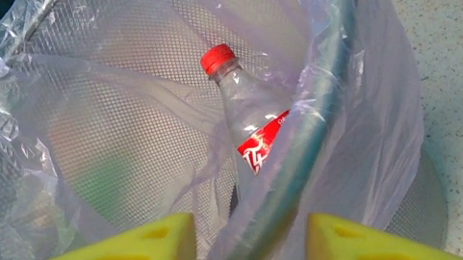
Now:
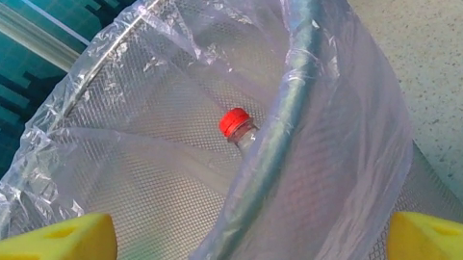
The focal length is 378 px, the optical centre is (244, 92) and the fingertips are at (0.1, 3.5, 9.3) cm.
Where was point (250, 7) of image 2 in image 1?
out of view
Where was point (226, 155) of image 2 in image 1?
[205, 90]
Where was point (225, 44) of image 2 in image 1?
out of view
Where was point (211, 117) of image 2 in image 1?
[192, 51]
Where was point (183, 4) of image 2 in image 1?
out of view
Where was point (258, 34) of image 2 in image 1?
out of view
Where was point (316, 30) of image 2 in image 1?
[344, 42]
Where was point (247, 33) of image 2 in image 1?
out of view
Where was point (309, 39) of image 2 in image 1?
[335, 55]
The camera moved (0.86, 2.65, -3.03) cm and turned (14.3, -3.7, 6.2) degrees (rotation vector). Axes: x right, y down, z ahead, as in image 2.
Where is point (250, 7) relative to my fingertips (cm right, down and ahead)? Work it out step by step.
Same point in image 1: out of view, so can't triangulate
Depth ≈ 26.2 cm
Right of the camera = (x − centre x) × depth / focal length = (250 − 244) × 26.2 / 378 = 0.4 cm
Down from the camera = (y − centre y) × depth / focal length = (7 − 92) × 26.2 / 378 = -5.9 cm
From the fingertips = (right, down, depth) − fingertips = (0.4, -5.9, 26.2) − (0.1, 3.5, 9.3) = (0.3, -9.4, 16.9) cm
Between the fingers? no
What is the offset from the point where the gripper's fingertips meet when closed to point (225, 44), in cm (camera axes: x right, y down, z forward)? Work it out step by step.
Same point in image 1: out of view, so can't triangulate
Depth ≈ 30.6 cm
Right of the camera = (x − centre x) × depth / focal length = (225 − 244) × 30.6 / 378 = -1.5 cm
Down from the camera = (y − centre y) × depth / focal length = (44 − 92) × 30.6 / 378 = -3.9 cm
From the fingertips = (right, down, depth) − fingertips = (-1.5, -3.9, 30.6) − (0.1, 3.5, 9.3) = (-1.6, -7.4, 21.3) cm
Between the fingers? no
